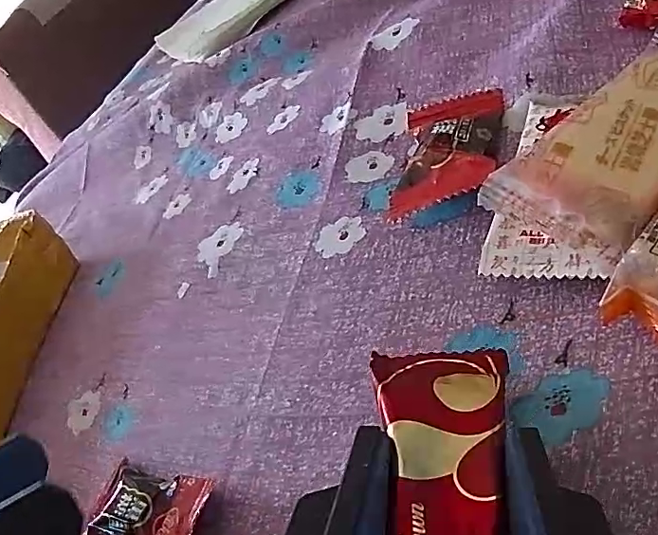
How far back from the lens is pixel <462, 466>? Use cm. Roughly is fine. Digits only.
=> 11
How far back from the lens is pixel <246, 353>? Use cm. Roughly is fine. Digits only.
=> 20
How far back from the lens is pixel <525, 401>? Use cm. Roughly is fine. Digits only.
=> 13
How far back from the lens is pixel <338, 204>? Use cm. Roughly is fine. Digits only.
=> 22
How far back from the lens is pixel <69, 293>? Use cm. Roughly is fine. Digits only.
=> 33
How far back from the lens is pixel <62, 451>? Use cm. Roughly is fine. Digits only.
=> 24
